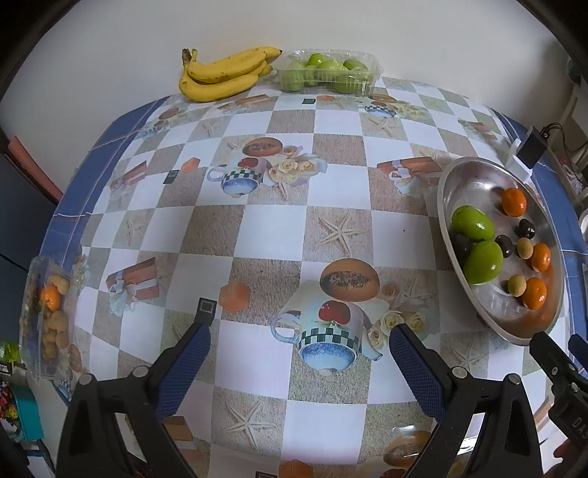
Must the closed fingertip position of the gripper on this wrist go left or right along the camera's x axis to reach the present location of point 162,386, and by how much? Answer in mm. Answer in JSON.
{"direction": "left", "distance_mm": 47}

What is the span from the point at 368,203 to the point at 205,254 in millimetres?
174

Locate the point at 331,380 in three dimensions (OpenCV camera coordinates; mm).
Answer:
(27, 99, 163)

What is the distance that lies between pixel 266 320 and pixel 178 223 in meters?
0.15

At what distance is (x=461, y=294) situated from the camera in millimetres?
177

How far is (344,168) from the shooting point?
0.789 ft

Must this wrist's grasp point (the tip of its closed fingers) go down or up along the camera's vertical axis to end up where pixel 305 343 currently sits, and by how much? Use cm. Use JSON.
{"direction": "down", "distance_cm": 3.4}

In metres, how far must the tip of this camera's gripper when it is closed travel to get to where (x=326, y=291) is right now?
0.07

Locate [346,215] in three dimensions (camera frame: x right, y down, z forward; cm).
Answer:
(4.8, -4.2, 21.8)

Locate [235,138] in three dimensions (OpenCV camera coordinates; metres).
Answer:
(-0.089, -0.170, 0.278)

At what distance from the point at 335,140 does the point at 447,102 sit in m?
0.30

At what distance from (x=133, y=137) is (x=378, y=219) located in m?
0.50

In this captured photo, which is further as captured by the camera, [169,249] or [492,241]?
[169,249]

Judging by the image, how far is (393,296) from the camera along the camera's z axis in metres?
0.18

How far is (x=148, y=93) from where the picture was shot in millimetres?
386

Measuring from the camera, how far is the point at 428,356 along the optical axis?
0.249ft

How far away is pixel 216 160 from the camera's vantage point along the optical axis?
0.26 metres

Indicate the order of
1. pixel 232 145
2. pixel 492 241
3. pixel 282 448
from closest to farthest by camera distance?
pixel 282 448, pixel 492 241, pixel 232 145

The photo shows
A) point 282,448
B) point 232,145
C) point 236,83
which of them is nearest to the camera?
point 282,448

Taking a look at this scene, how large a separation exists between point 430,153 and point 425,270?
0.17m

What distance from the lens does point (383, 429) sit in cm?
14.0

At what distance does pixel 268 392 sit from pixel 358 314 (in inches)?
3.92

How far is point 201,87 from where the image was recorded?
1.042ft

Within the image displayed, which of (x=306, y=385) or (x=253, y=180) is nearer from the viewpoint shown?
(x=306, y=385)

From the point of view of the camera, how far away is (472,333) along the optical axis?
0.528ft

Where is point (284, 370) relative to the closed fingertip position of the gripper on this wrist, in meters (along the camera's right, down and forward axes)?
(-0.011, 0.056, 0.038)

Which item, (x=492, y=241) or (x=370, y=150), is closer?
(x=492, y=241)
